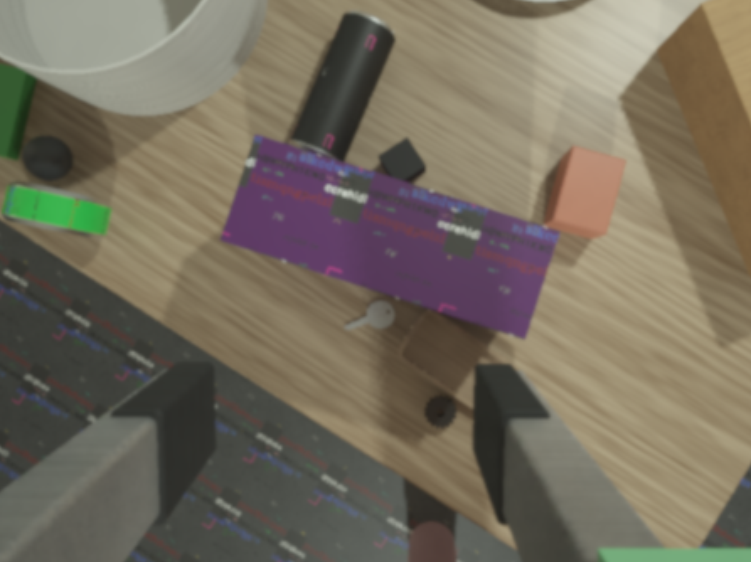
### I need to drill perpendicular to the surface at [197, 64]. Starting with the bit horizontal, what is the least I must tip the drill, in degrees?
2

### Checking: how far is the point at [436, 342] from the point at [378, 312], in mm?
62

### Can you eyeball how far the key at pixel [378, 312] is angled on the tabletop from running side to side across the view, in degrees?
39

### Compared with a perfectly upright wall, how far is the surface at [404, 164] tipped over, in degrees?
89

